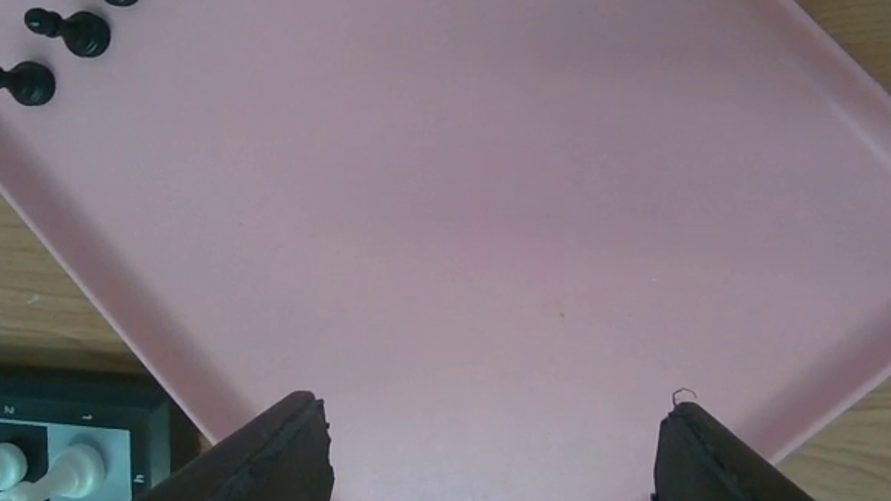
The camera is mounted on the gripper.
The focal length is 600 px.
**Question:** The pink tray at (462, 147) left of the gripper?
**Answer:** yes

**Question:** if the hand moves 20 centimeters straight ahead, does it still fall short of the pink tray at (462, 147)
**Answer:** no

